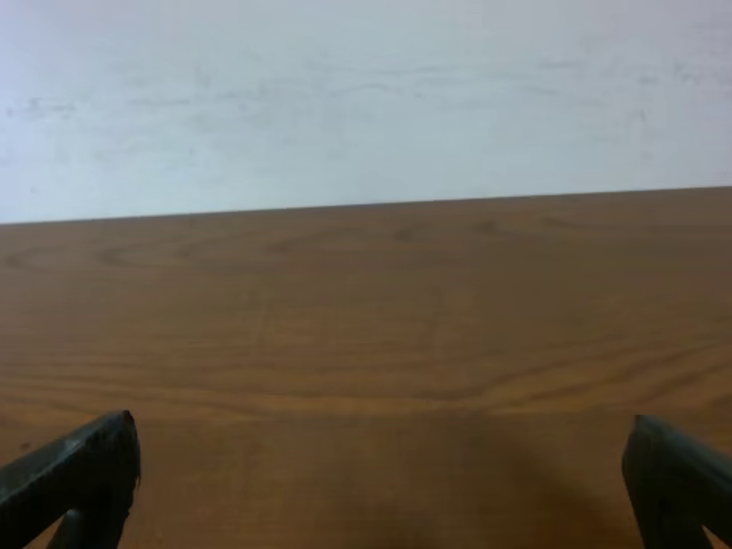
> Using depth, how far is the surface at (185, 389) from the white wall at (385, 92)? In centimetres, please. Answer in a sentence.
Taking depth into account, the surface at (185, 389) and the white wall at (385, 92) are 36.8 cm apart.
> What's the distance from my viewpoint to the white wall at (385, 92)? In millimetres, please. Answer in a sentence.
The distance from the camera to the white wall at (385, 92) is 540 mm.
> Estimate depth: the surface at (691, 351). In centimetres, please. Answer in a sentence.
Seen from the camera, the surface at (691, 351) lies at a depth of 34.8 cm.
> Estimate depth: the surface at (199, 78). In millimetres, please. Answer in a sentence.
The estimated depth of the surface at (199, 78) from the camera is 540 mm.
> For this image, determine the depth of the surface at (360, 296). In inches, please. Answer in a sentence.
The z-distance from the camera to the surface at (360, 296) is 17.6 in.
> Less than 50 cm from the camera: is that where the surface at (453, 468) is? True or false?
True.
